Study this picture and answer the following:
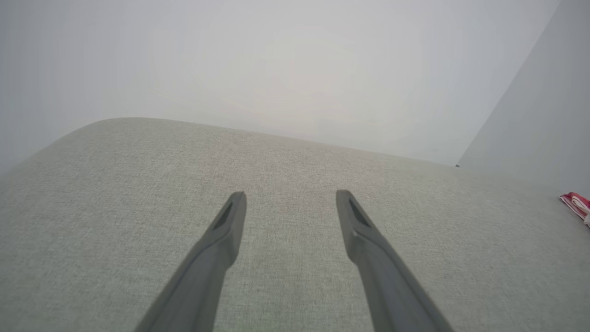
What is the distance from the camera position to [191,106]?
59.1cm

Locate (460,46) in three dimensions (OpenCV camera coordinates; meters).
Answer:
(0.391, -0.309, 0.515)

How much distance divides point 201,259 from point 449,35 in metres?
0.678

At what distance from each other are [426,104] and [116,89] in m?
0.814

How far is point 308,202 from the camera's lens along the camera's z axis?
0.262 meters

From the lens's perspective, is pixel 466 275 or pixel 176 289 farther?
pixel 466 275

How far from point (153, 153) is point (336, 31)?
1.496 feet

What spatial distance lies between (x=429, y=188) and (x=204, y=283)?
1.176 feet

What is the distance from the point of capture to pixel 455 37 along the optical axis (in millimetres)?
504

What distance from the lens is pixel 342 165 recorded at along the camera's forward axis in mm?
351

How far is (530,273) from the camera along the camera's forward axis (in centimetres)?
23.4

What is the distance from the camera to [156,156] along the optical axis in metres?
0.293

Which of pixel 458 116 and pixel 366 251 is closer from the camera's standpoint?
pixel 366 251

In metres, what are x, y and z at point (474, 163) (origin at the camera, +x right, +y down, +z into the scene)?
(0.595, -0.045, 0.728)

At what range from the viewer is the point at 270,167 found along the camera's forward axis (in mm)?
309

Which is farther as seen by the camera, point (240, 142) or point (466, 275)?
point (240, 142)

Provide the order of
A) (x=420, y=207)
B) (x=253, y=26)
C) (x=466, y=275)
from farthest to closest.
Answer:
(x=253, y=26) > (x=420, y=207) > (x=466, y=275)

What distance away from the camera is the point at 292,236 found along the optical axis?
0.218 meters

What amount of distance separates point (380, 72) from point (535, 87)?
17.21 inches

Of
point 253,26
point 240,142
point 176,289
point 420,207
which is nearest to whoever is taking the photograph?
point 176,289

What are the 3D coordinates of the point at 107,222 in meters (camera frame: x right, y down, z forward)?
(-0.171, 0.042, 0.199)

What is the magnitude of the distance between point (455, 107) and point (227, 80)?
60.9 centimetres

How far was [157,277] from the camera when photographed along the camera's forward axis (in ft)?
0.553
